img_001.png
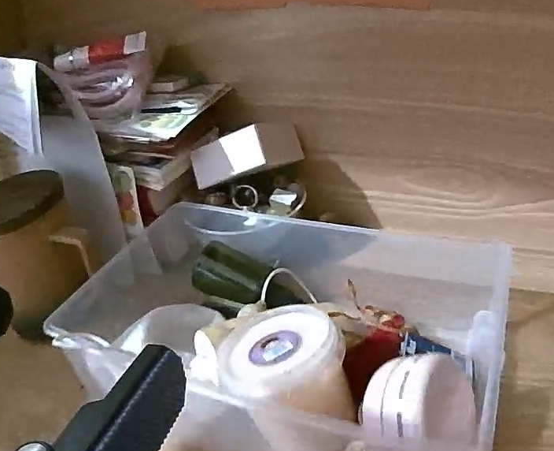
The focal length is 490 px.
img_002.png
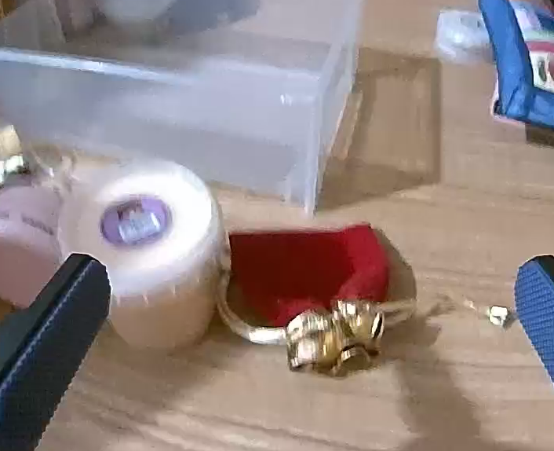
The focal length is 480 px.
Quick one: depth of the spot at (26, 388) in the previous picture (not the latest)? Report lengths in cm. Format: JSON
{"value_cm": 32.5}
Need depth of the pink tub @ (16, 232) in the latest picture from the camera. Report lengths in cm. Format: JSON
{"value_cm": 18.1}
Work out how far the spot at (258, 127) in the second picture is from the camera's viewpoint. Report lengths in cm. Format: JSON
{"value_cm": 24.5}
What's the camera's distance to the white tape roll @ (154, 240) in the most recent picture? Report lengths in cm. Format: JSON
{"value_cm": 18.0}
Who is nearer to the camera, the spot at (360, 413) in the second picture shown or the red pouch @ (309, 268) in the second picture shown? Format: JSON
{"value": "spot at (360, 413) in the second picture shown"}
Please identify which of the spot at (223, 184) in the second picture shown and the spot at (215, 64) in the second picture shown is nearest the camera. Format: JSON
{"value": "spot at (223, 184) in the second picture shown"}
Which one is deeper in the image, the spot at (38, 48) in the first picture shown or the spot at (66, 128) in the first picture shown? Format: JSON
{"value": "spot at (38, 48) in the first picture shown"}
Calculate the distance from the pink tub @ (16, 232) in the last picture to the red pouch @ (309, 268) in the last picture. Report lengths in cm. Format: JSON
{"value_cm": 13.8}
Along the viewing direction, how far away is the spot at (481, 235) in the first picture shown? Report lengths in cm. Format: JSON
{"value_cm": 41.3}
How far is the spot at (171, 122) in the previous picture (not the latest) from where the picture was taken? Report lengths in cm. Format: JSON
{"value_cm": 37.9}
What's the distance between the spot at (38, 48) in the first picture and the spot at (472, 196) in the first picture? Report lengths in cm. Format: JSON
{"value_cm": 50.4}
